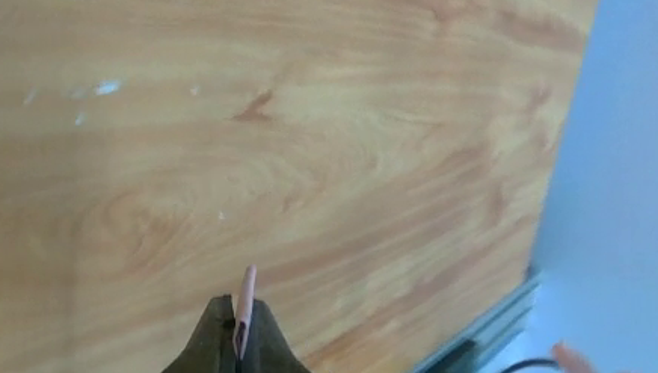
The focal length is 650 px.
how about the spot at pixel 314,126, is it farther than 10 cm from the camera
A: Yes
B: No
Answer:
A
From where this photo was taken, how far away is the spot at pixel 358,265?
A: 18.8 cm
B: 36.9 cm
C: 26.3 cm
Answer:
B
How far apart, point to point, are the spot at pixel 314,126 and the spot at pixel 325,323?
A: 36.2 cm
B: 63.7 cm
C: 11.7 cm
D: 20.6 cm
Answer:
C
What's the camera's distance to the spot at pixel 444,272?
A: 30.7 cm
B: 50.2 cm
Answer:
B
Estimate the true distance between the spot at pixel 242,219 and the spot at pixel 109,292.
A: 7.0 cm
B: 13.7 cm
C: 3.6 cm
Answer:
A
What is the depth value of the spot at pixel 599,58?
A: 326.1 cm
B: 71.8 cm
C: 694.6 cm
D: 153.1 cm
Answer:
B
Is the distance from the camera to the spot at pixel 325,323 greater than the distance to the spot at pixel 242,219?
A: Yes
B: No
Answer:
A
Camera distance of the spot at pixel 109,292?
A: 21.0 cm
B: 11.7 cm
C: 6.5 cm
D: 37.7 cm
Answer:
A
